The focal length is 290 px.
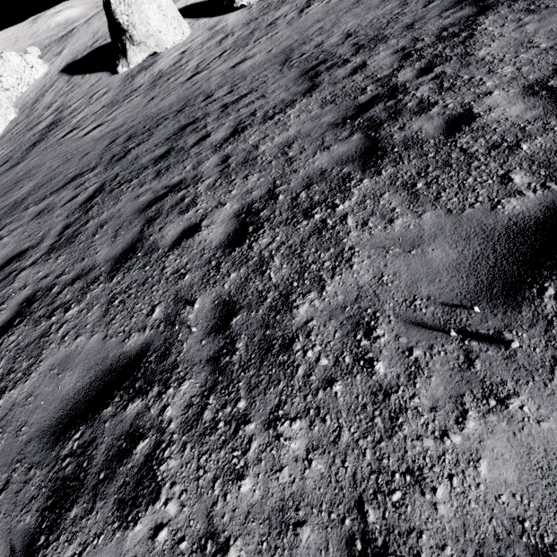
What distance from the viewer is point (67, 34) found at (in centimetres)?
3908

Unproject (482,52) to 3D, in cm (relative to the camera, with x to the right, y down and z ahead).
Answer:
(354, -393, 503)

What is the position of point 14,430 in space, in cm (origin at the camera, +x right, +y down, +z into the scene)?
(-281, 162, 303)

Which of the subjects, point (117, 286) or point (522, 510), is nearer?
point (522, 510)

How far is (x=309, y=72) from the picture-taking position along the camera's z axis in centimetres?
800

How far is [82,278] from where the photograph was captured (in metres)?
4.73

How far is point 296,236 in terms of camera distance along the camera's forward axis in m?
3.48

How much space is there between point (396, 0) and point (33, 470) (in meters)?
14.9

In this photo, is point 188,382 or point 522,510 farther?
point 188,382

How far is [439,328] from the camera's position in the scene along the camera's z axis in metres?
2.15

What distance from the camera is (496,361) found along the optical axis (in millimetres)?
1887

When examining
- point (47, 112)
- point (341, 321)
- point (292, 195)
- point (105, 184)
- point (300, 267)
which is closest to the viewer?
point (341, 321)

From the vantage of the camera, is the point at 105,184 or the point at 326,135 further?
the point at 105,184

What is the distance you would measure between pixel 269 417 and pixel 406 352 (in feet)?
3.73

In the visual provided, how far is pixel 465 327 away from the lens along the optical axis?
2089mm

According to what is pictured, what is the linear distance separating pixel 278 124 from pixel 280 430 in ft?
19.9

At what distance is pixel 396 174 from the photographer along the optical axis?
11.7 feet

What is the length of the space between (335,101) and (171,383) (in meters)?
6.05

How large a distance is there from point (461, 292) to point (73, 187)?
1040cm

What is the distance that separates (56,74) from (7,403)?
131 feet

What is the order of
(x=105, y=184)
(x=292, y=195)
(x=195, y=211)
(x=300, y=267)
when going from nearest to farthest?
1. (x=300, y=267)
2. (x=292, y=195)
3. (x=195, y=211)
4. (x=105, y=184)

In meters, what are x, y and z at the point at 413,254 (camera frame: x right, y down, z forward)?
(1.25, -0.22, 2.68)

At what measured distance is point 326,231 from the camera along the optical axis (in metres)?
3.33
